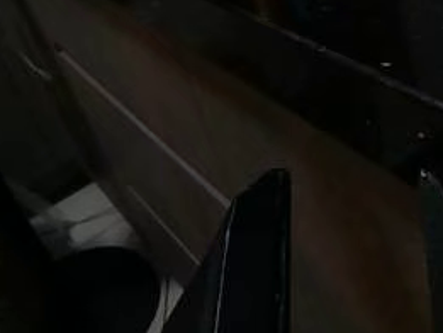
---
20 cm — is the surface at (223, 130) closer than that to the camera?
No
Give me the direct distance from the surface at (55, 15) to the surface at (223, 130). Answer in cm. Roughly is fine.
42
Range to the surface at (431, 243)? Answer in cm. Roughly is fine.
10
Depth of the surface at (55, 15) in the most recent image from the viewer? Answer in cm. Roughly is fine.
82
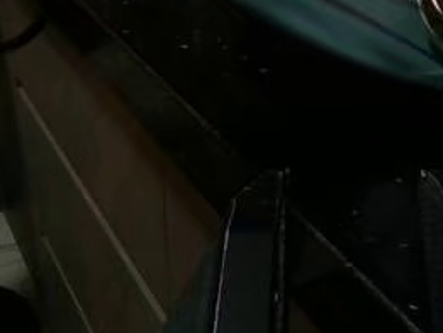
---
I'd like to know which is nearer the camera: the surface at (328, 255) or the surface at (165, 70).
surface at (328, 255)
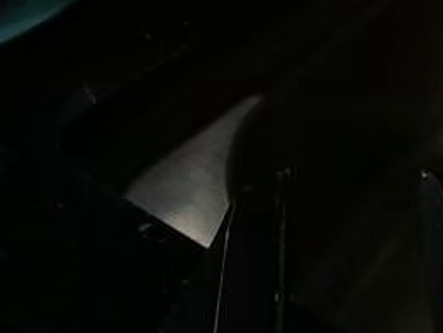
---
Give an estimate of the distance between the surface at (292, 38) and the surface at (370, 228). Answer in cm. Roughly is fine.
19
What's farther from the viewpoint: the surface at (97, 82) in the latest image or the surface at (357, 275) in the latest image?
surface at (357, 275) in the latest image
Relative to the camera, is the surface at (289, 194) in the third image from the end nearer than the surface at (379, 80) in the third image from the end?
Yes
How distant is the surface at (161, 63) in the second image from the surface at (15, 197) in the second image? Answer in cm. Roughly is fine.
87
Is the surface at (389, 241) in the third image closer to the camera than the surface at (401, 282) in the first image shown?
No
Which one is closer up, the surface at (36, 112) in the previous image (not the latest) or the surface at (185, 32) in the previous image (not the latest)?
surface at (185, 32) in the previous image (not the latest)
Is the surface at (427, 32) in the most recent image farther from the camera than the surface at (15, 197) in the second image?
No
